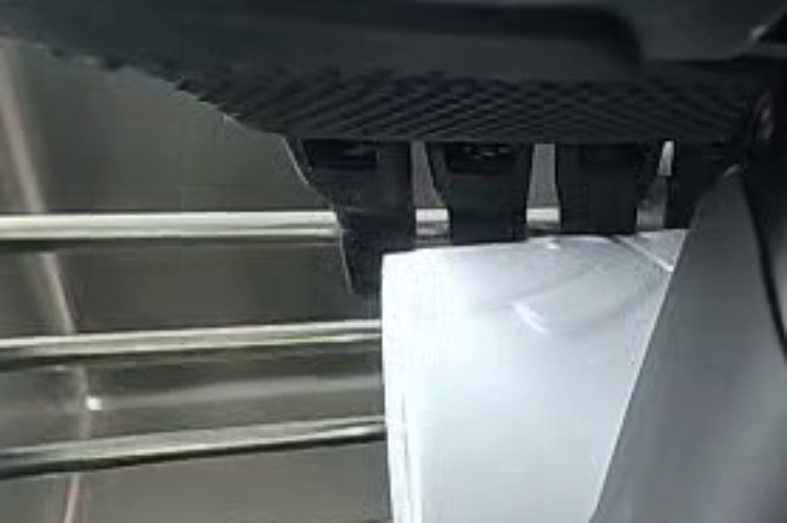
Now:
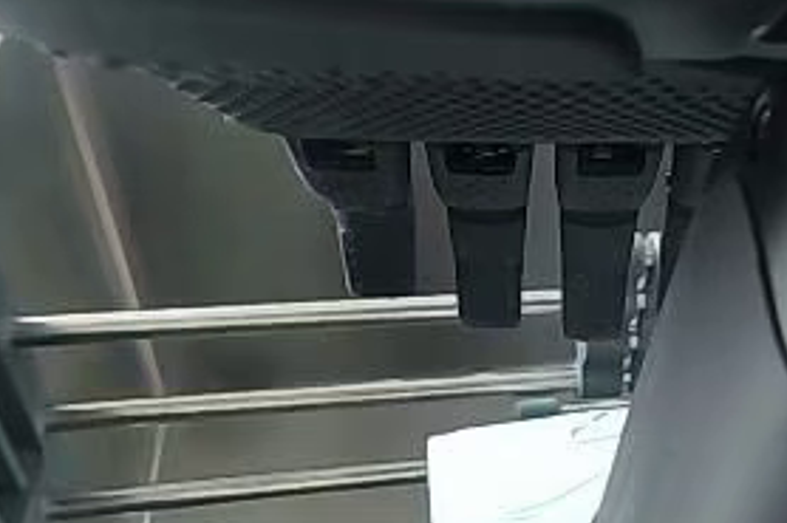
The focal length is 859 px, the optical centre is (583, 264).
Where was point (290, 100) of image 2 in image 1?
on the gripper
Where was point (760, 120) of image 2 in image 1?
on the gripper
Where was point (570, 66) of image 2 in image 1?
on the gripper
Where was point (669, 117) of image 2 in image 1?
on the gripper
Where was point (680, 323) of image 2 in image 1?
on the gripper
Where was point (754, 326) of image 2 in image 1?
on the gripper
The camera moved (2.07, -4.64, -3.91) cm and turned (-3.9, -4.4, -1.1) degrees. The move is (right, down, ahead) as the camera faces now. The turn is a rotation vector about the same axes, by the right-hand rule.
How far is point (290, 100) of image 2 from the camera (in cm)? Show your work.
Same point in image 1: it moves with the camera, so can't triangulate
Depth by eye ≈ 8.8 cm
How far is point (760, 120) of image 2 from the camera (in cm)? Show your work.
Same point in image 1: it moves with the camera, so can't triangulate
Depth by eye ≈ 7.3 cm
